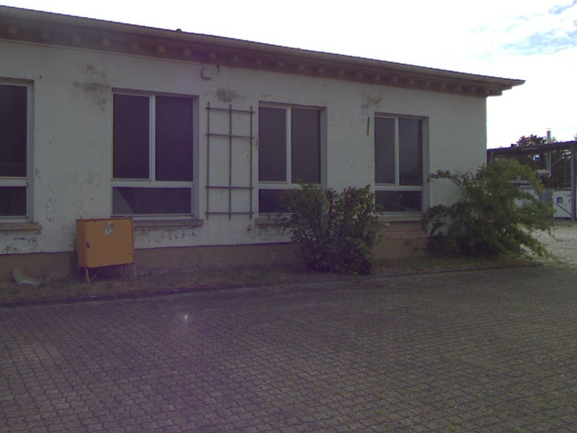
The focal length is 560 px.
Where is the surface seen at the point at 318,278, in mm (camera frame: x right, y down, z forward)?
(470, 1008, 9734)

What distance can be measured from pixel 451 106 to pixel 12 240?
10429mm

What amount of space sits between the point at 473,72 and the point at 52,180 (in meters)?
9.72

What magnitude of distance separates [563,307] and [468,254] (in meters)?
5.20

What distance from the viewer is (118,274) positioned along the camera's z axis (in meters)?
9.08

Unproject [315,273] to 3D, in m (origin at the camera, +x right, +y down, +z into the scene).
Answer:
(0.42, 0.94, 9.92)

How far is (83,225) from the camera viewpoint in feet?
27.6

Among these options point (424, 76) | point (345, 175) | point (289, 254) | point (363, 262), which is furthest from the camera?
point (424, 76)

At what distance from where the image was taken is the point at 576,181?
56876mm

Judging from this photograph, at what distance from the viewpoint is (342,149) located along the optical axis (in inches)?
476

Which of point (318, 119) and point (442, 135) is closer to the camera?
point (318, 119)

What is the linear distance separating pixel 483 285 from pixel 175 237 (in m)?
5.14

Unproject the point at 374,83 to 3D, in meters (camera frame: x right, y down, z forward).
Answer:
(1.84, -2.80, 12.56)

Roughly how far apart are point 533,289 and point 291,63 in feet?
18.7

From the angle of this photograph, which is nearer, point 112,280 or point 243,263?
point 112,280

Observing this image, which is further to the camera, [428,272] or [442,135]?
[442,135]

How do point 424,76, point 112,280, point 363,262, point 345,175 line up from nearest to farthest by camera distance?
point 112,280 < point 363,262 < point 345,175 < point 424,76

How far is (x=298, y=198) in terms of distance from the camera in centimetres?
1014

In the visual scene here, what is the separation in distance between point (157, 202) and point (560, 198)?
2131 inches

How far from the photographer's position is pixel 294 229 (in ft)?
34.8

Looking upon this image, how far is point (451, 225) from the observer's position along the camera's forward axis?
1305 centimetres

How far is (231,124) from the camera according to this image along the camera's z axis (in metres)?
10.5

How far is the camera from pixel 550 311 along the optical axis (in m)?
7.81
